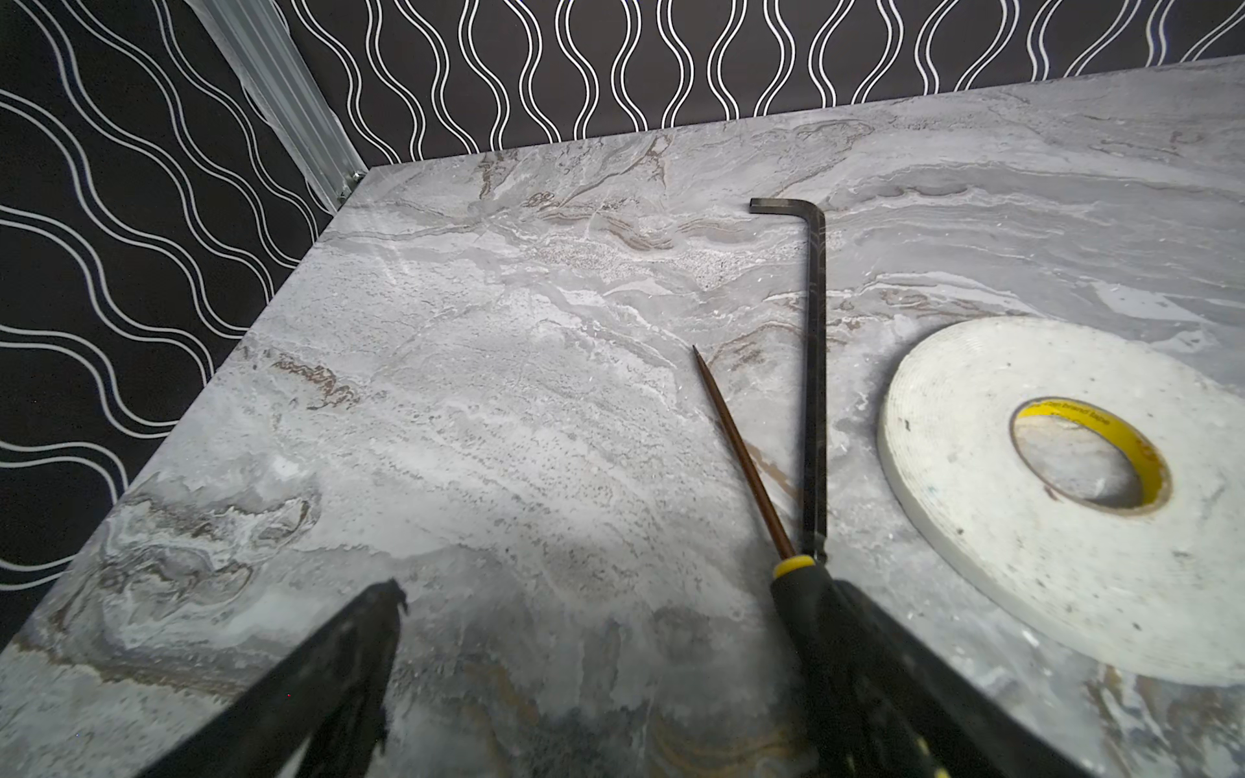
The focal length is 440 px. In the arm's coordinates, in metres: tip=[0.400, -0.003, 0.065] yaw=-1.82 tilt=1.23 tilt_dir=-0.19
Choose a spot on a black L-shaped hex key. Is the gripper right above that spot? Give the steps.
Black L-shaped hex key: at (784, 206)
Going straight down, the gripper lands at: (634, 672)
Error right in the picture ~ 0.101 m
Error up in the picture ~ 0.215 m
Picture right, in the arm's axes = (cos(yaw), sin(yaw)) = (cos(-1.82), sin(-1.82)) = (-0.247, -0.969)
Picture up, in the arm's axes = (-sin(yaw), cos(yaw)) = (0.969, -0.247)
Move = error right * picture right + error up * picture up = 0.101 * (-0.247, -0.969) + 0.215 * (0.969, -0.247) = (0.183, -0.151) m
New position = tip + move = (0.400, -0.003) + (0.183, -0.151) = (0.583, -0.154) m
Length of the move = sqrt(0.183**2 + (-0.151)**2) = 0.237 m
Lined up (within 0.02 m)? 0.237 >= 0.02, so no
